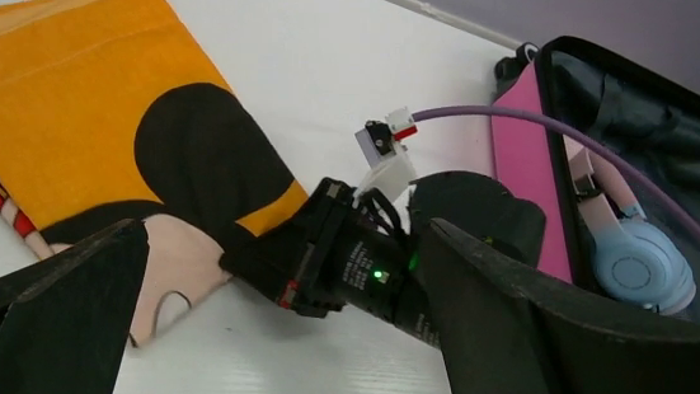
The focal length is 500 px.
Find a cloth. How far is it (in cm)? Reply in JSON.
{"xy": [88, 115], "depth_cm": 41.5}
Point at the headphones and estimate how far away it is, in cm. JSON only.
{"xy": [642, 270], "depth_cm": 48.6}
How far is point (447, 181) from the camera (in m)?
0.29
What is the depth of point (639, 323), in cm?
6.9
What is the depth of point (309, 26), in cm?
58.8
